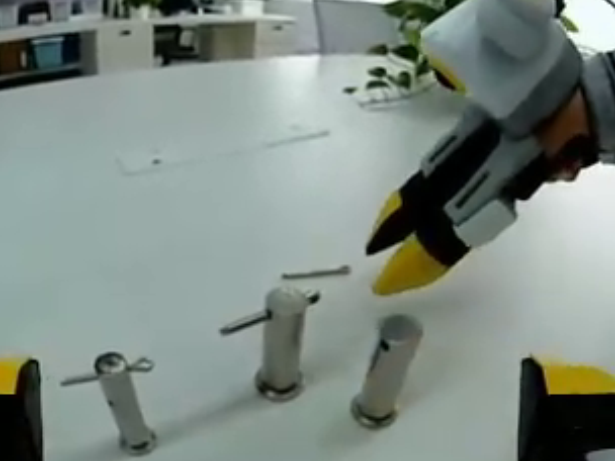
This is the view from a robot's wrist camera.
[request] Which of point (597,403) and point (174,21) is at the greater distance from the camera?
[reply] Point (174,21).
[request] how far apart point (221,294) and point (174,21)
(in millimetres)
[reply] 3084 mm.
[request] Say which is nearer to the lens: point (33,352) or point (520,100).
[reply] Point (520,100).
[request] Would point (276,332) be farther from the viewpoint than point (221,294)? Return a boolean.
[reply] False
[request] Kindly provide the distance between point (520,100) and point (276,332). (in millimetres)
[reply] 160 mm.
